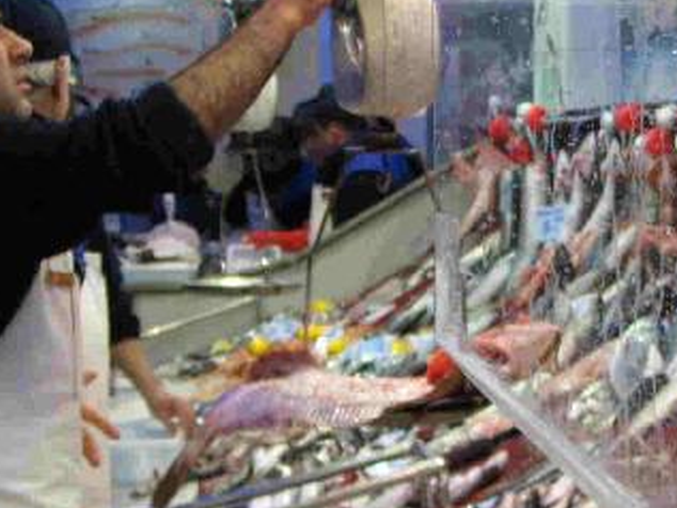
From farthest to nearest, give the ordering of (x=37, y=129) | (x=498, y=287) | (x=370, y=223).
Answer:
(x=370, y=223) > (x=498, y=287) > (x=37, y=129)

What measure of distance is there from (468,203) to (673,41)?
49.9 inches

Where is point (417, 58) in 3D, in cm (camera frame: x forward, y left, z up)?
(286, -11, 27)

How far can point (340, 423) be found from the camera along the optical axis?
16.7 feet

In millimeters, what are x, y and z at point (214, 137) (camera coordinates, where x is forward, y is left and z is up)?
(2742, 165, 155)

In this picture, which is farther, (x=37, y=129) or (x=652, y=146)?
(x=652, y=146)

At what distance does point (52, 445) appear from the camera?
126 inches

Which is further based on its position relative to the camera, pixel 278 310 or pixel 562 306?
pixel 278 310

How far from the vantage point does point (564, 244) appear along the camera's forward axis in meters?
3.96

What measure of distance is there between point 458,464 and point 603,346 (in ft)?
5.11

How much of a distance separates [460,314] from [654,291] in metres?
1.25

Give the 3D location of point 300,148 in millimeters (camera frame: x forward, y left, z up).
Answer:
(11532, 215, 595)

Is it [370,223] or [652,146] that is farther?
[370,223]

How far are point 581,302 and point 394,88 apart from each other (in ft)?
3.35

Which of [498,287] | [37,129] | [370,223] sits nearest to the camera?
[37,129]

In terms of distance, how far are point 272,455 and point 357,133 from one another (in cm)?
412

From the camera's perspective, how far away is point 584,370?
3.61 meters

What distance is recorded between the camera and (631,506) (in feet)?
10.4

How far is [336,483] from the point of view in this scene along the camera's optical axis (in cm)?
537

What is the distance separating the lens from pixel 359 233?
347 inches

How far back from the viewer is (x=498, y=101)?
14.3 ft

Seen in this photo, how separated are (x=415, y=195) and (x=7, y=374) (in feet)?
17.9

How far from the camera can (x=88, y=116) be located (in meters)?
2.81
